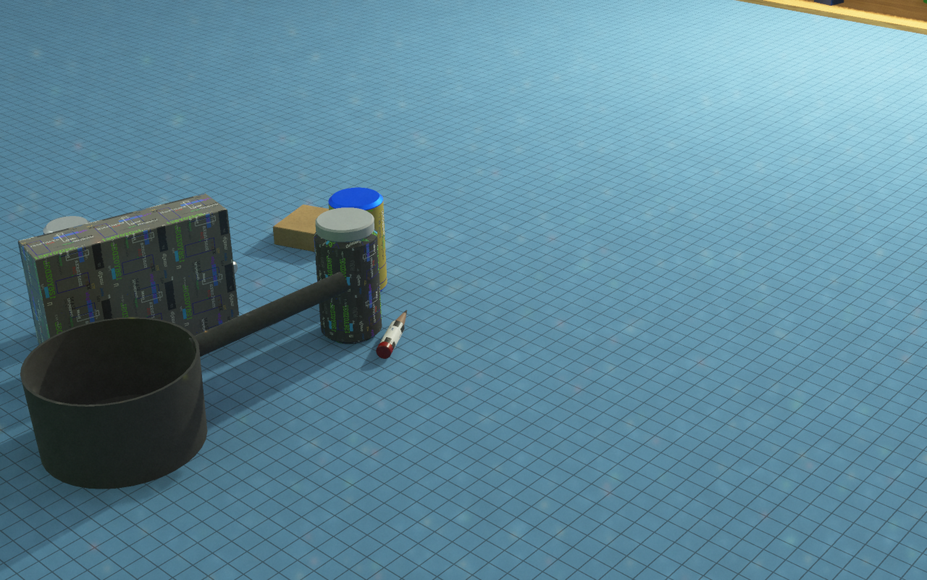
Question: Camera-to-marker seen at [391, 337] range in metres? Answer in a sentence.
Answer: The marker seen at [391, 337] is at a depth of 1.39 meters.

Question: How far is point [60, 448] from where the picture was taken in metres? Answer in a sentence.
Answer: The z-distance from the camera to point [60, 448] is 1.16 meters.

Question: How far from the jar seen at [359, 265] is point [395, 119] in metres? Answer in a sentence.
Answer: The direct distance between point [395, 119] and the jar seen at [359, 265] works out to 0.77 meters.

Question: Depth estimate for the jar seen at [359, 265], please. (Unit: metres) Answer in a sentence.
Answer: The distance between the camera and the jar seen at [359, 265] comes out to 1.36 meters.

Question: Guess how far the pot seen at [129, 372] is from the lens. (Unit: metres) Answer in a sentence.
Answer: The range from the camera to the pot seen at [129, 372] is 1.30 meters.

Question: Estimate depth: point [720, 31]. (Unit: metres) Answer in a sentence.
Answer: Point [720, 31] appears at a camera distance of 2.53 meters.

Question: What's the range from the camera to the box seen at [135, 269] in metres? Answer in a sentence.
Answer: The distance between the lens and the box seen at [135, 269] is 1.32 meters.

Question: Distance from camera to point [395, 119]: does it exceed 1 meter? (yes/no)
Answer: yes

